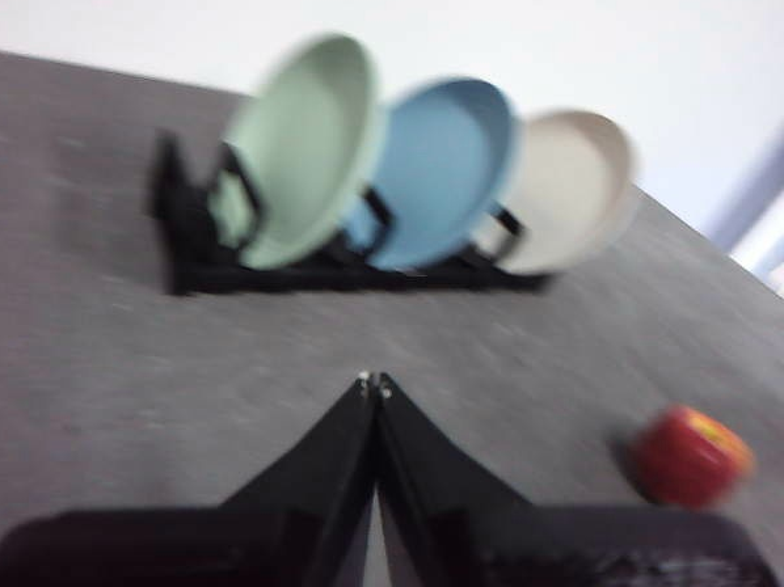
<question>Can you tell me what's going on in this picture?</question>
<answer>A dark gripper points across a grey surface toward a black rack holding three coloured plates, with a red, apple-like object off to the right.</answer>
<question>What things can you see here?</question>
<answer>Green, blue and cream plates, a black rack, a red apple-like object, a grey surface and a dark gripper.</answer>
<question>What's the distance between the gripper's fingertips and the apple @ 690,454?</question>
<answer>about 0.373 m</answer>
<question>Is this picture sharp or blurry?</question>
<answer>Quite blurry overall.</answer>
